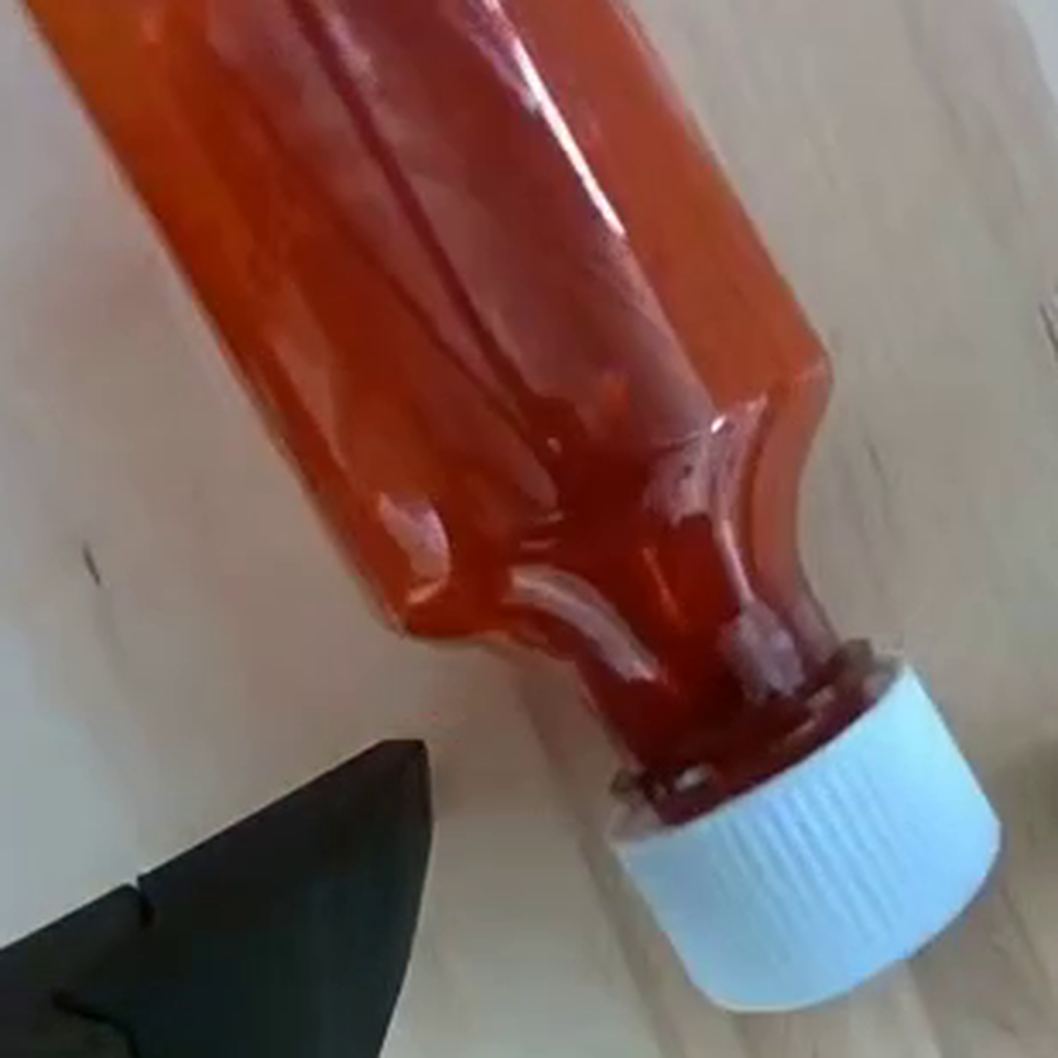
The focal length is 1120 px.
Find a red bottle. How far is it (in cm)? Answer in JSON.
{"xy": [487, 378], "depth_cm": 8.5}
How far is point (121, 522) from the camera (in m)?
0.115
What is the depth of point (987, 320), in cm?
11.0
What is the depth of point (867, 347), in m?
0.110
